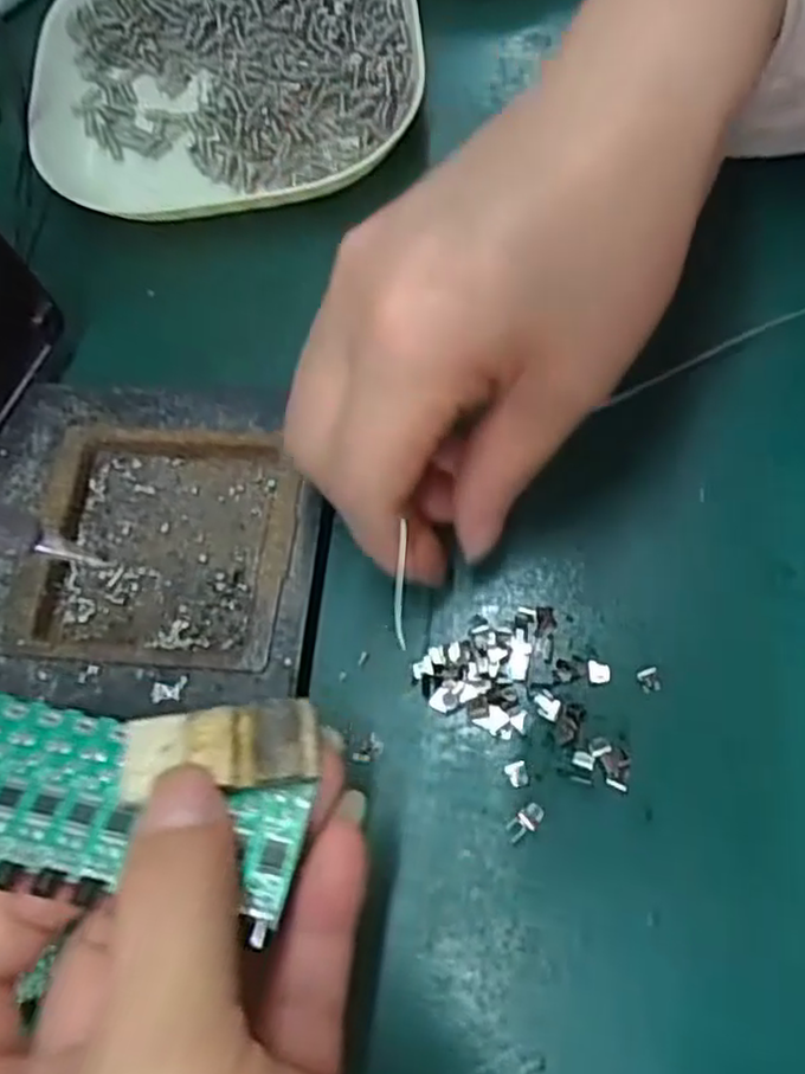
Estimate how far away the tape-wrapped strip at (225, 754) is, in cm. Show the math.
Edges: (121, 764), (321, 735)
Actual size ≈ 4.3 cm
Size in the image = √((321 − 121)² + (764 − 735)²) = 202 px
Focal length ≈ 830 px
Depth = focal length × actual size ÷ size in the image = 830 × 4.3 ÷ 202 = 17.7 cm
